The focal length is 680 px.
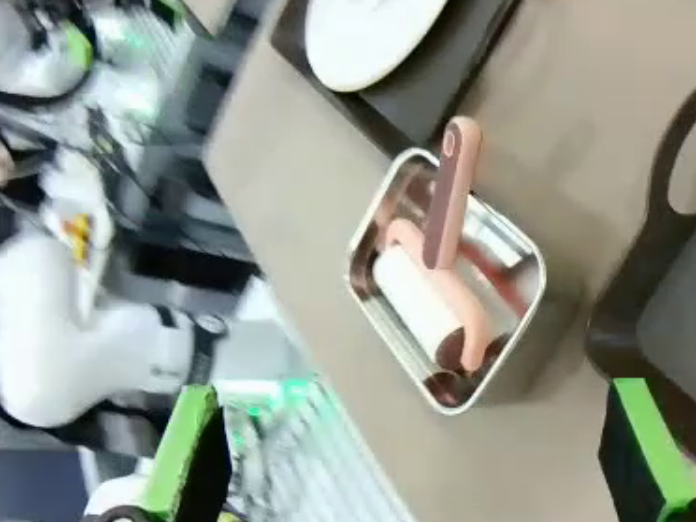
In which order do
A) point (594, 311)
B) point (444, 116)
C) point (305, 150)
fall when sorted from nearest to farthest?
point (594, 311) → point (444, 116) → point (305, 150)

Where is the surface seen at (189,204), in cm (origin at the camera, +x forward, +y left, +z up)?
(212.2, 50.6, 17.4)

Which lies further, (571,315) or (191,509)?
(571,315)

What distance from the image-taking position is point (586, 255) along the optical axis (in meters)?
0.42

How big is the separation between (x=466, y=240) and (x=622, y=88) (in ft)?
0.53

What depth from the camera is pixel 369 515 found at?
30.17 inches

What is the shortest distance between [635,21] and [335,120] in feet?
1.18

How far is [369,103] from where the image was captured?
2.135ft

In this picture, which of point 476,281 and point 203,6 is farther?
point 203,6

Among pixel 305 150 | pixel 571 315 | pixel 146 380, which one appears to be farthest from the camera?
pixel 146 380

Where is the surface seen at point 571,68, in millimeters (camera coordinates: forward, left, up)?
(458, -160, 140)

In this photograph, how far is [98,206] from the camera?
6.287ft

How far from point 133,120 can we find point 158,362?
1205mm

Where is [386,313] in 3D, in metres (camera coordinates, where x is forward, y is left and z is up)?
(0.516, -0.029, -0.040)

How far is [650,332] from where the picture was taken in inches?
14.62

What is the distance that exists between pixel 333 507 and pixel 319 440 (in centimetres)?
9.3

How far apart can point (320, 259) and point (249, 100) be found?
33.6 cm

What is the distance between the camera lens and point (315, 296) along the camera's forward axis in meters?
0.67

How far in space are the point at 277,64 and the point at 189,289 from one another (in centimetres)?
175.1

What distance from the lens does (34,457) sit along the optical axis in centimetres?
114.5

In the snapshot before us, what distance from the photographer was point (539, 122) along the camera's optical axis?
475mm

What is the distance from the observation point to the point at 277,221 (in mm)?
770

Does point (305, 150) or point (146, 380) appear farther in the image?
point (146, 380)
